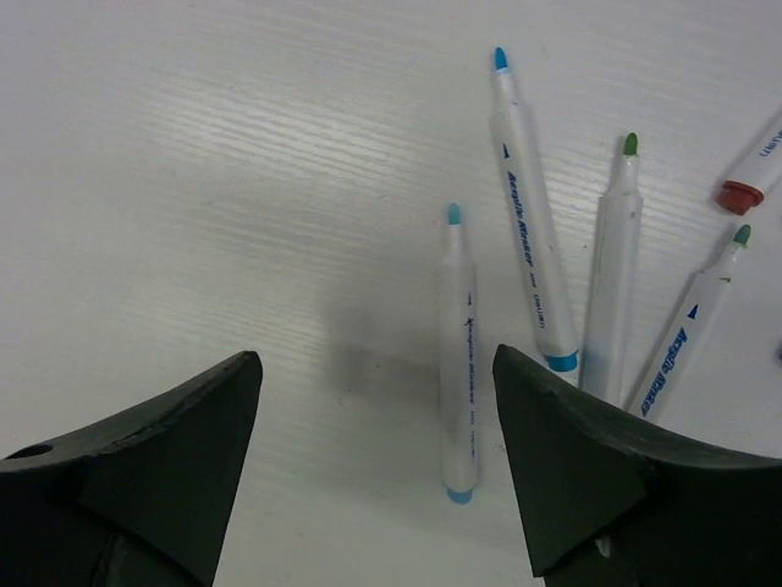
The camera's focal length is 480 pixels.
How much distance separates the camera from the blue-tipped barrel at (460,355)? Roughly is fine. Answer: around 7 inches
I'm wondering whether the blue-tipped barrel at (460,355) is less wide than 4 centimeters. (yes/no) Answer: yes
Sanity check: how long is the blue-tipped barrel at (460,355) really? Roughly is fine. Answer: around 5 inches
